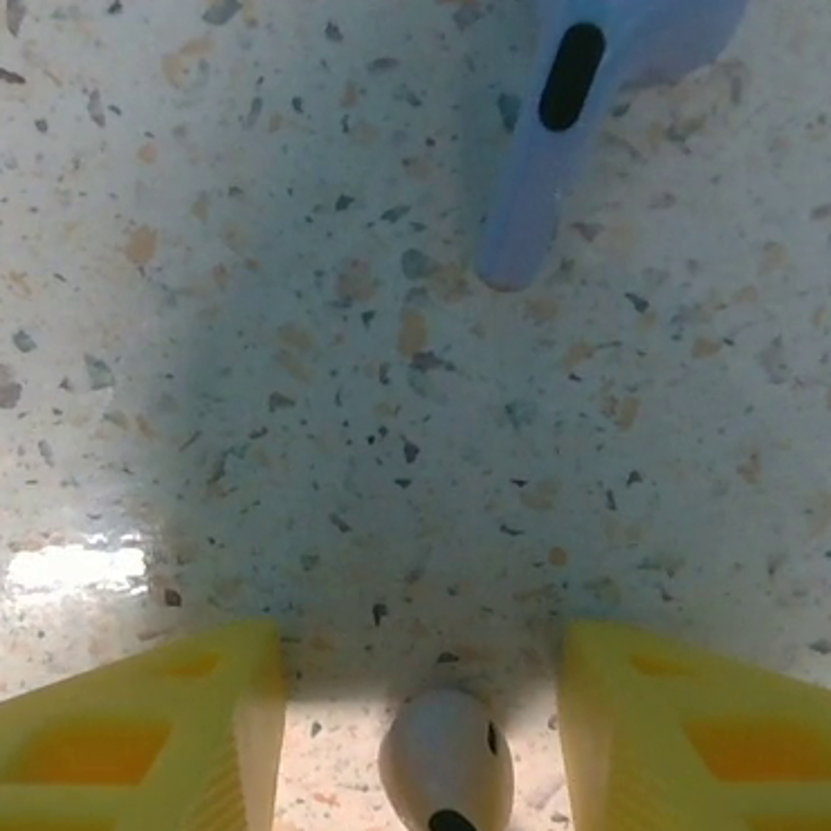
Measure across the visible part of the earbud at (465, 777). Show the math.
Real size ≈ 1.3 cm
Endpoints: (380, 777), (513, 777)
Size in pixels = 513 − 380 = 133 px
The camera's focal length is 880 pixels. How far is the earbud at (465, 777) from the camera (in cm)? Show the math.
Distance from the camera = focal length × real size ÷ size in pixels = 880 × 1.3 ÷ 133 = 8.6 cm
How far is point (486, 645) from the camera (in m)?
0.09
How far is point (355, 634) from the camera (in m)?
0.09
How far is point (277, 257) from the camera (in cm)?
8.1
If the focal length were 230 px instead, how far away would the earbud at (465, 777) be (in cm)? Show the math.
Distance from the camera = focal length × real size ÷ size in pixels = 230 × 1.3 ÷ 133 = 2.2 cm
